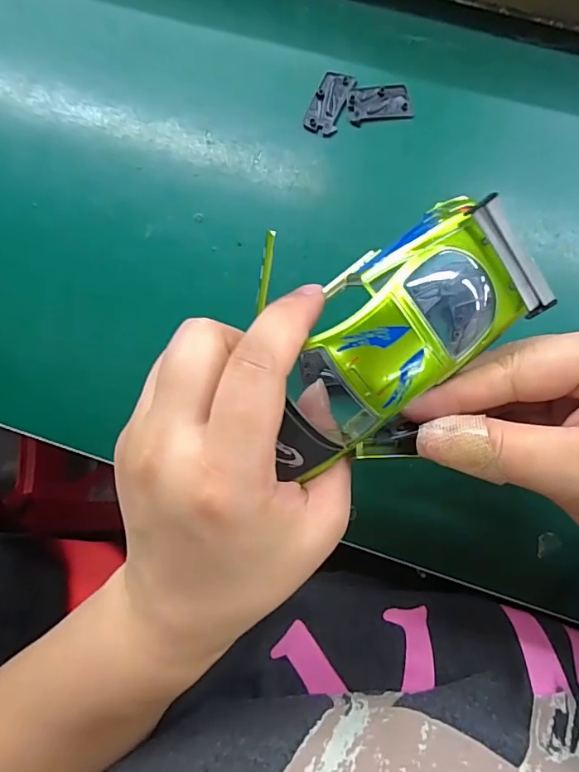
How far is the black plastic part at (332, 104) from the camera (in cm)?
25.9
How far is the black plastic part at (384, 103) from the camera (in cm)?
25.9
